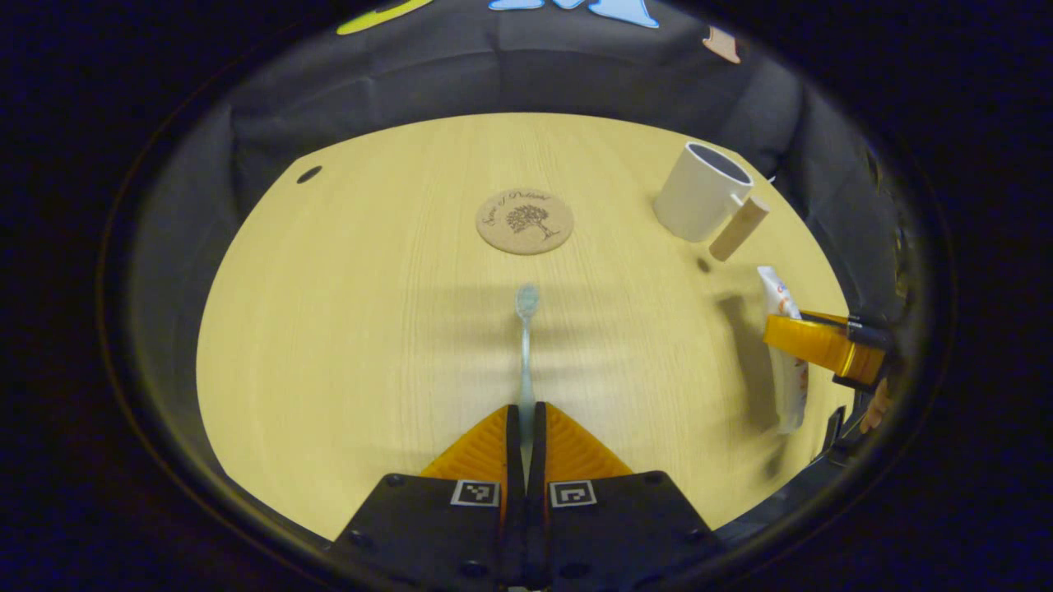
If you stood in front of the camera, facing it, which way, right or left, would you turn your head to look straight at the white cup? left
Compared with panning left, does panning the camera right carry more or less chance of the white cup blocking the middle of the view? more
